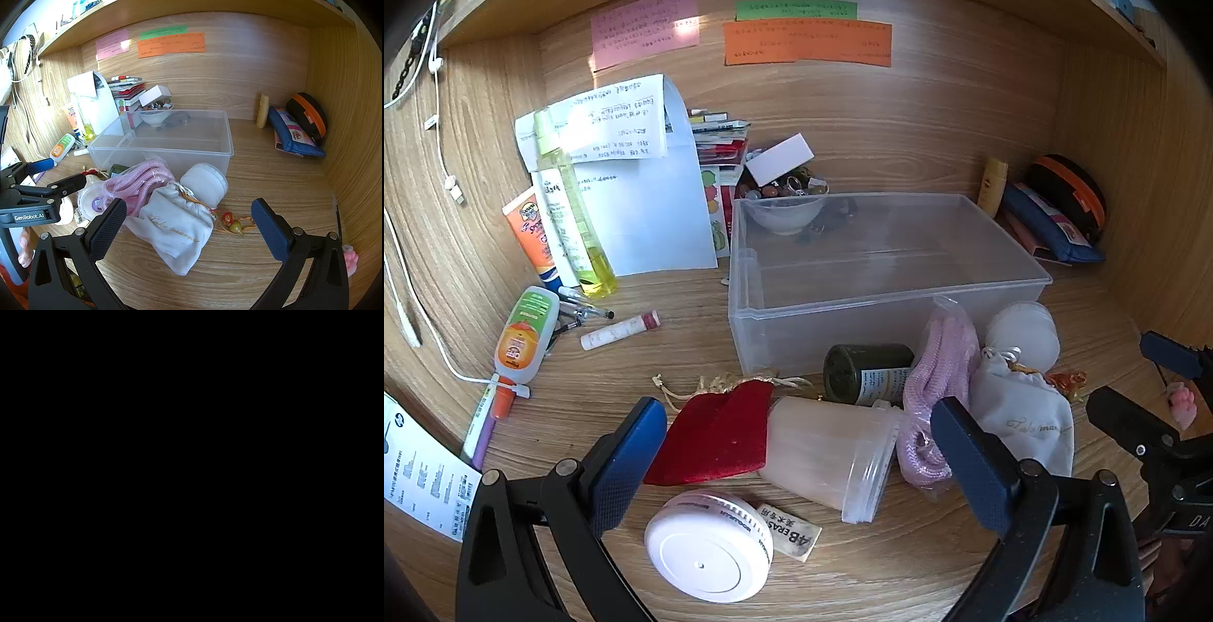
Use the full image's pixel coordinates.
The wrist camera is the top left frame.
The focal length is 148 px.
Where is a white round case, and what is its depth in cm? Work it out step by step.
Pixel: (205, 183)
Edges: (190, 168), (223, 197)
Size in the image = sqrt((223 - 190)^2 + (197 - 168)^2) = 44 px
Physical size ≈ 6.1 cm
Depth = focal length * physical size / size in the image = 148 * 6.1 / 44 = 20.5 cm
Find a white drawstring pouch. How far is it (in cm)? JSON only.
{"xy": [174, 231], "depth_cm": 15.6}
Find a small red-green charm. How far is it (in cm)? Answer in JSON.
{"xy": [234, 225], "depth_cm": 17.8}
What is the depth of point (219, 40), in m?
0.300
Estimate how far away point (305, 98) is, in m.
0.256
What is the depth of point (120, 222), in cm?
9.0
